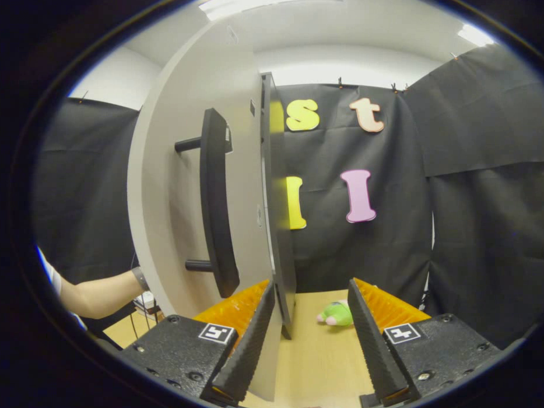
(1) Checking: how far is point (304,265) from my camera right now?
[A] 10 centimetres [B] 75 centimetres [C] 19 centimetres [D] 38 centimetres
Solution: [B] 75 centimetres
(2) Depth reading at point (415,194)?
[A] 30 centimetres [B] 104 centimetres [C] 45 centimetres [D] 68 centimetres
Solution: [D] 68 centimetres
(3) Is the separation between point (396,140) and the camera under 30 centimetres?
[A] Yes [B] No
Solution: [B] No
